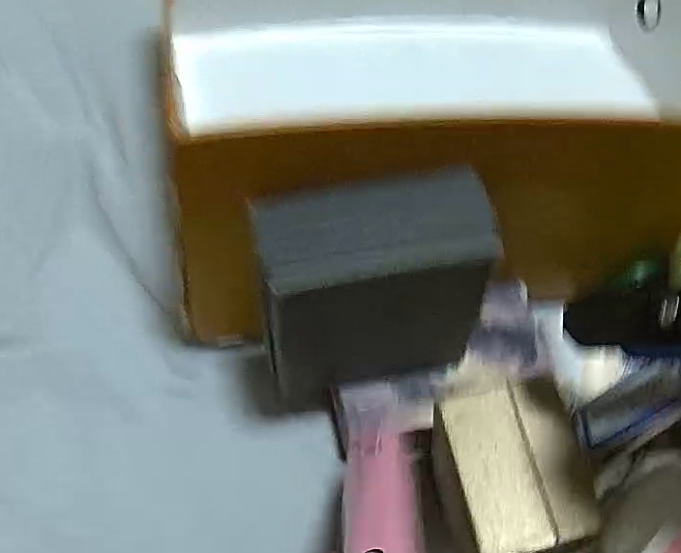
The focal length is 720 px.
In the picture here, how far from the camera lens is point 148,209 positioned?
339 mm

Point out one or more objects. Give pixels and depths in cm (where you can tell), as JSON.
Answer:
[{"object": "pink tube", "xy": [384, 498]}, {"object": "dark grey box", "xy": [374, 276], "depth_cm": 21.7}, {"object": "open orange box", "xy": [510, 179], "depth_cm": 24.8}, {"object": "grey bedsheet", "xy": [45, 227], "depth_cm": 32.6}, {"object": "gold box", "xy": [510, 469], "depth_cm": 22.7}]

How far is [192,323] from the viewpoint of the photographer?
0.930 ft

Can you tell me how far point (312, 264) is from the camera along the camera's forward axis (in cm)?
21.6

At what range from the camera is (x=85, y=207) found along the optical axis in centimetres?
33.6

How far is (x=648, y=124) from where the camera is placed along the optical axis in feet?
0.775

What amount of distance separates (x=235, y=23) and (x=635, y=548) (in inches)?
13.79

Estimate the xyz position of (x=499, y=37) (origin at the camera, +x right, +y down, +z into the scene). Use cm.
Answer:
(10.1, -16.1, 45.0)

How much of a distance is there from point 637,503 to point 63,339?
234 millimetres

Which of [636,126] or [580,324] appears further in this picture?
[636,126]

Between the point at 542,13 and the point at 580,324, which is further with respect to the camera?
the point at 542,13

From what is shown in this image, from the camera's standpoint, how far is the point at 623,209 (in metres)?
0.274

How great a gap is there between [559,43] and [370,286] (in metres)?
0.317

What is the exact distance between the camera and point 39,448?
263 mm

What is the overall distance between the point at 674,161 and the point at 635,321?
4.39 inches

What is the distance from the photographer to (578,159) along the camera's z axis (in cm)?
24.5

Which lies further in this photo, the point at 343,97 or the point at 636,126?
the point at 343,97

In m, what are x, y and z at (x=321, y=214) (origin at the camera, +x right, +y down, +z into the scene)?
(-0.006, -0.020, 0.226)
